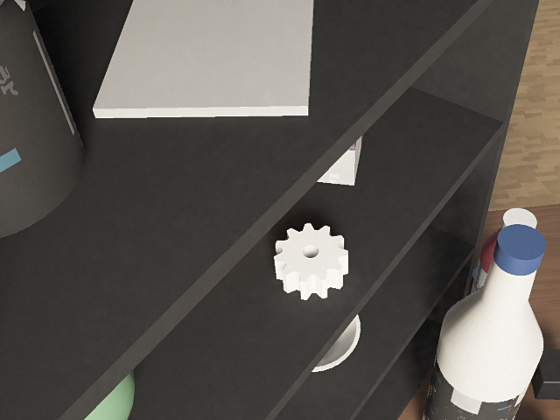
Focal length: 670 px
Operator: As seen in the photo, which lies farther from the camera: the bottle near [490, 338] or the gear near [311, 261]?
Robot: The bottle.
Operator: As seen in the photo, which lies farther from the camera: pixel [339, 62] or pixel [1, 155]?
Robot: Pixel [339, 62].
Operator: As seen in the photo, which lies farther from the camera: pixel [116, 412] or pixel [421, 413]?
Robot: Pixel [421, 413].
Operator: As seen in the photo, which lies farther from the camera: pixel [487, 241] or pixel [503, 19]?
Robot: Pixel [487, 241].
